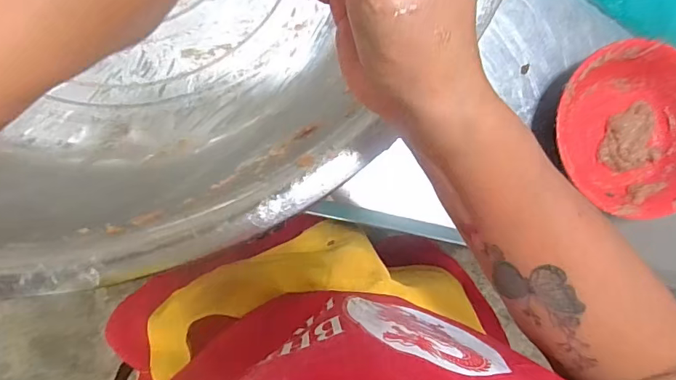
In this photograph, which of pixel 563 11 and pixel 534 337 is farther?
pixel 563 11

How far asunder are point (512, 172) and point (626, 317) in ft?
0.346

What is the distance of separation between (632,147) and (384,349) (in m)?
0.408

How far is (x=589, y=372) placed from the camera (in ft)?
0.839

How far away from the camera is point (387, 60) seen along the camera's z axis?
0.185 metres

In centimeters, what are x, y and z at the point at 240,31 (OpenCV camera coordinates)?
(-9.3, -15.3, 48.0)

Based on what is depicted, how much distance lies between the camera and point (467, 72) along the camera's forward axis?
0.189 m

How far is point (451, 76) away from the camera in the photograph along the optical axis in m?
0.186

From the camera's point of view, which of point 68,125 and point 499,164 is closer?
point 499,164

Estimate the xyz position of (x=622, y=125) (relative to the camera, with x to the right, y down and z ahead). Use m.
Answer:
(0.300, -0.068, 0.494)

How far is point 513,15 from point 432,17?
0.391m

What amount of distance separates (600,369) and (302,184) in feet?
0.645

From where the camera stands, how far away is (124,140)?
1.537ft

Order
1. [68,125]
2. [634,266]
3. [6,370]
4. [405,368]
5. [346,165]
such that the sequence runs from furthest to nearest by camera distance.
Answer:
[6,370]
[68,125]
[346,165]
[634,266]
[405,368]

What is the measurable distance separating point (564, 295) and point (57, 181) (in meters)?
0.397

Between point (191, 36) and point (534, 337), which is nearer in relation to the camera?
point (534, 337)

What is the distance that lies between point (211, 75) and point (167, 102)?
0.161 ft

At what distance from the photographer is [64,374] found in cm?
121.4

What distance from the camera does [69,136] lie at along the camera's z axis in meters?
0.464

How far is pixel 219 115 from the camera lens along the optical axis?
1.572 ft

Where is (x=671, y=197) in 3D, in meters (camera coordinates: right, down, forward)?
(0.330, 0.008, 0.459)

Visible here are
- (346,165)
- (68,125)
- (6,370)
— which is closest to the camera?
(346,165)

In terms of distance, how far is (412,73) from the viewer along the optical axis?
7.28 inches
